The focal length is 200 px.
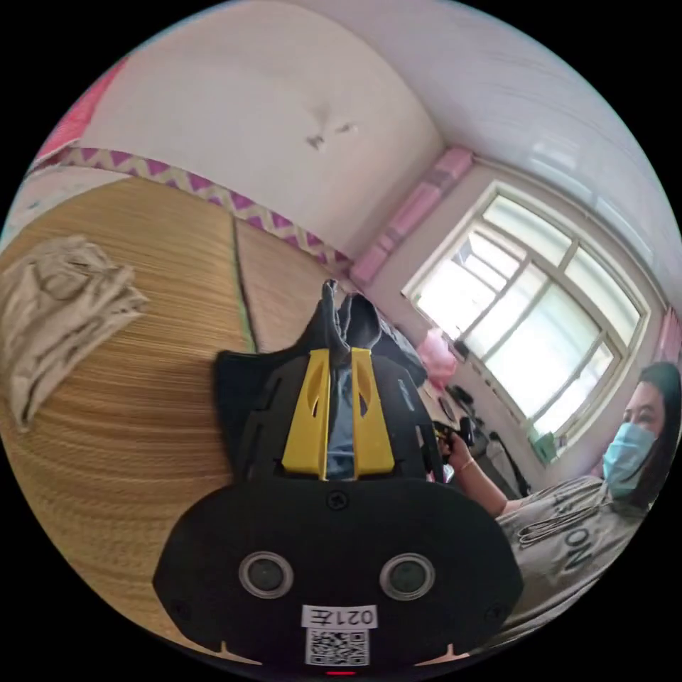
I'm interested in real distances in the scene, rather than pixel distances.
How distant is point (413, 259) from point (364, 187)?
1.078 m

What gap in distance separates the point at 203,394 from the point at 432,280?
2.571m

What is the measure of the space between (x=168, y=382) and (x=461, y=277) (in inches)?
106.82

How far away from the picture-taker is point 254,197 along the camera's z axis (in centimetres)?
154.5

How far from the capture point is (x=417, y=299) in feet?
7.581

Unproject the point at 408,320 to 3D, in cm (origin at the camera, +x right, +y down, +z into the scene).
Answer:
(76.6, -31.6, 225.2)

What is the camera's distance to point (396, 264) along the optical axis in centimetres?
237.5

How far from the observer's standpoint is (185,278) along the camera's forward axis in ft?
1.665

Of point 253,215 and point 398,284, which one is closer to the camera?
point 253,215

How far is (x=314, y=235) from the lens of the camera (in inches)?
86.84

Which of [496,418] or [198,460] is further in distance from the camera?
[496,418]

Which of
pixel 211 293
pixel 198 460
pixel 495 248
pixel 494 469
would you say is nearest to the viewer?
pixel 198 460

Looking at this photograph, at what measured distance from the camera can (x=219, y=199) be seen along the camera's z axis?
1361 mm

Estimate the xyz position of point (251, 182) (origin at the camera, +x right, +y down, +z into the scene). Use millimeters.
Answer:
(-881, -1588, 1419)

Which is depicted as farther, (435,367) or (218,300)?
(435,367)

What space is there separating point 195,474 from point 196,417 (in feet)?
0.342

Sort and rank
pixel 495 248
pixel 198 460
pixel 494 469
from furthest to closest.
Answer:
pixel 495 248 → pixel 494 469 → pixel 198 460

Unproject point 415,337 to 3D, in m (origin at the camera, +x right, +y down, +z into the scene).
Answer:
(0.824, -0.114, 2.182)

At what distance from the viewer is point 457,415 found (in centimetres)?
130.2

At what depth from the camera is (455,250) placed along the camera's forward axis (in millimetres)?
2065

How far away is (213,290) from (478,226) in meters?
2.853

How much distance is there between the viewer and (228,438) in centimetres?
30.8

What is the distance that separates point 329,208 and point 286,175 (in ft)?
2.127
